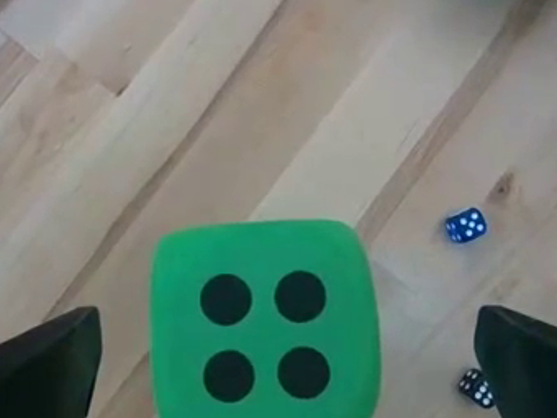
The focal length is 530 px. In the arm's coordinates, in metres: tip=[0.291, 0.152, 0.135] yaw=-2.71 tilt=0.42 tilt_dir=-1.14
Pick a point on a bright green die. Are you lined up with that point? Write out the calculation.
Bright green die: pixel (264, 335)
Spot straight below the gripper: (274, 303)
Error right in the picture: about -0.004 m
Error up in the picture: about -0.010 m
Picture right, in the arm's axes = (cos(yaw), sin(yaw)) = (cos(-2.71), sin(-2.71)) = (-0.908, -0.418)
Picture up, in the arm's axes = (-sin(yaw), cos(yaw)) = (0.418, -0.908)
Move = error right * picture right + error up * picture up = -0.004 * (-0.908, -0.418) + (-0.010) * (0.418, -0.908) = (-0.001, 0.011) m
Target = tip + move = (0.291, 0.152) + (-0.001, 0.011) = (0.290, 0.163) m
Length of the move = sqrt((-0.001)^2 + 0.011^2) = 0.011 m
Lined up (within 0.02 m)? 0.011 < 0.02, so yes
